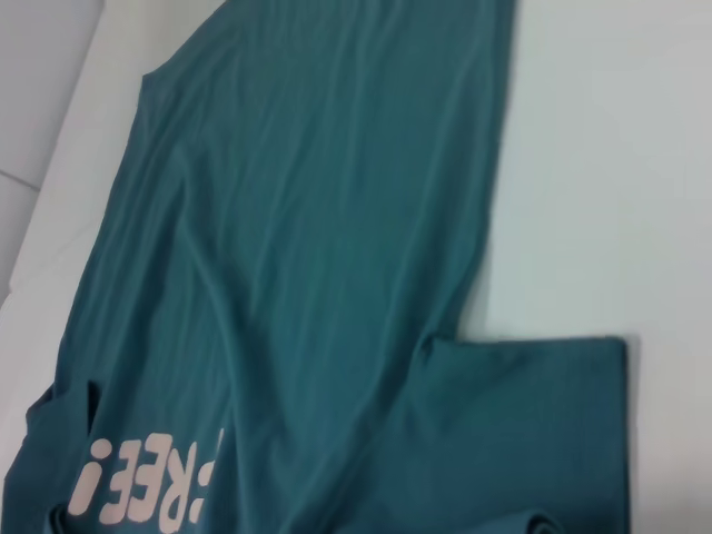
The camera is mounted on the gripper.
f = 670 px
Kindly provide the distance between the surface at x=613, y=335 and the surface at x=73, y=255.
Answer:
~662 mm
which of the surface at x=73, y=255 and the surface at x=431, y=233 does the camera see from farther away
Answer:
the surface at x=73, y=255
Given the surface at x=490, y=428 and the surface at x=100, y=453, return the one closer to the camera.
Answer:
the surface at x=490, y=428
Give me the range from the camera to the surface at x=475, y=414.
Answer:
~257 mm
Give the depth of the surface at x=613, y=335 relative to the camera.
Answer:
~231 mm
